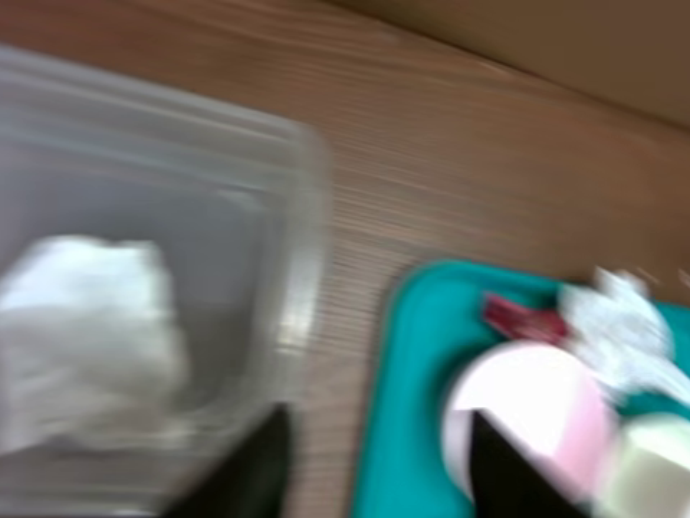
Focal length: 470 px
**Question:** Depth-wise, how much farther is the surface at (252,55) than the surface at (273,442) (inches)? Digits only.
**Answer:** 10.2

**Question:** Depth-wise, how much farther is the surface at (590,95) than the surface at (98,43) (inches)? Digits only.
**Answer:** 2.7

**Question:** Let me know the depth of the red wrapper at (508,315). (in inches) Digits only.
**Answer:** 13.2

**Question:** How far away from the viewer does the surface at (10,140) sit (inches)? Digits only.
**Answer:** 11.8

